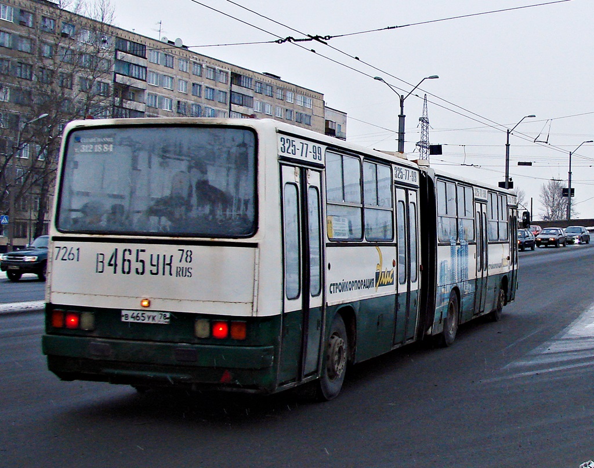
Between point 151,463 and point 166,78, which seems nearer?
point 151,463

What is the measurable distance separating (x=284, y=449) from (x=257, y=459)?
380 mm

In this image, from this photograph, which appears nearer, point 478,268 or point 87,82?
point 478,268

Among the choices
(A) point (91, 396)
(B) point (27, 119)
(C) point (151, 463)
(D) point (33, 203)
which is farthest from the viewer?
(D) point (33, 203)

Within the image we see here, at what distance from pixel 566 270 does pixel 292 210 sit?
1191 inches

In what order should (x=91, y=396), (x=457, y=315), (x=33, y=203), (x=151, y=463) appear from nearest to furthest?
(x=151, y=463), (x=91, y=396), (x=457, y=315), (x=33, y=203)

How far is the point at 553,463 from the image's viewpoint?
6.02 metres

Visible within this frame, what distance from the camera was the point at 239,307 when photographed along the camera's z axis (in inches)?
260

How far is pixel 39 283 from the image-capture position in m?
27.2

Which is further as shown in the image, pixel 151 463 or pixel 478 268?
pixel 478 268

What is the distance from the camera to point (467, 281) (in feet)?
45.3

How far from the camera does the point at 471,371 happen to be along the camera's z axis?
33.6 ft

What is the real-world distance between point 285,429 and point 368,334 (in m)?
2.39

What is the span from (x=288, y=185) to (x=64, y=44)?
4960cm

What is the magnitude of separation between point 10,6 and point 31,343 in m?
56.1

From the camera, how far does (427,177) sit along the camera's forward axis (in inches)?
457

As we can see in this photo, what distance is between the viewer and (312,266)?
24.5 ft

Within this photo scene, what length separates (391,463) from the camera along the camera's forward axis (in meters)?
5.89

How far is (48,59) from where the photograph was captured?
51875 millimetres

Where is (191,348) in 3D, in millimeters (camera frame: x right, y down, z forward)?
(-844, 921, 6637)

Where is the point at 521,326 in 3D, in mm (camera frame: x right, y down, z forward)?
(4204, 1736, 15477)

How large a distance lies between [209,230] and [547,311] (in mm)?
13482

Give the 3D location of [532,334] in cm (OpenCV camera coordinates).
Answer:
(402, 172, 1412)
